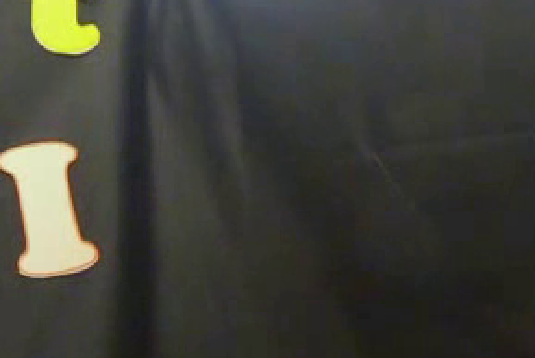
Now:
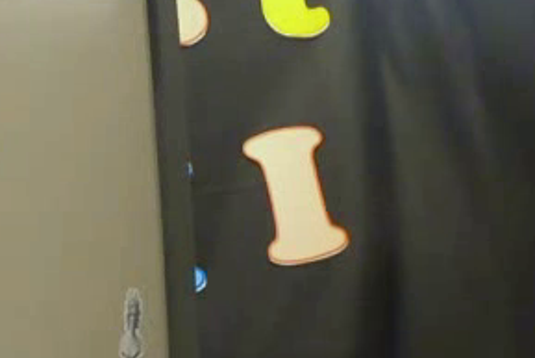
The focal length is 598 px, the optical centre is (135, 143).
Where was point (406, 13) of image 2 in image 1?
[177, 36]
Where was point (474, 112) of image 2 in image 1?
[233, 136]
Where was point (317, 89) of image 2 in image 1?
[79, 106]
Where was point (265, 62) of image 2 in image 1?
[29, 76]
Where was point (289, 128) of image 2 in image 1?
[45, 143]
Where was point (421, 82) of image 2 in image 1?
[183, 104]
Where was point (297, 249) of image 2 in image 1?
[46, 263]
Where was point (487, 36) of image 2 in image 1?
[254, 62]
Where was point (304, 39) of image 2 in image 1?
[71, 56]
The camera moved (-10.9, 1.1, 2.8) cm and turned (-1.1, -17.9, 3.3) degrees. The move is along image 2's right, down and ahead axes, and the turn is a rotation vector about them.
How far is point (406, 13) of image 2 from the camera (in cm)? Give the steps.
Match in image 1: (177, 36)
Lens distortion: too large to triangulate
Depth by eye ≈ 108.5 cm
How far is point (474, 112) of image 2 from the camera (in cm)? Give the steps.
Match in image 1: (233, 136)
Lens distortion: too large to triangulate
Depth by eye ≈ 95.6 cm
